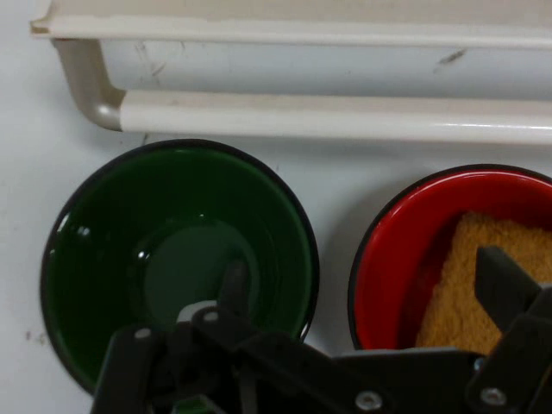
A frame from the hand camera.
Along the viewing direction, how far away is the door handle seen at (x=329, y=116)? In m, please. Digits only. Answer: 0.248
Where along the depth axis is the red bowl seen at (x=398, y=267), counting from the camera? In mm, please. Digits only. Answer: 338
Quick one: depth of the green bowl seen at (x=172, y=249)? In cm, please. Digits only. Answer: 35.0
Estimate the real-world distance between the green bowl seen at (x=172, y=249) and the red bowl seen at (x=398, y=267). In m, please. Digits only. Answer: 0.149
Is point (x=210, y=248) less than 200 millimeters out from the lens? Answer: no
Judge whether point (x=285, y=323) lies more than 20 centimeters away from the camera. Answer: yes
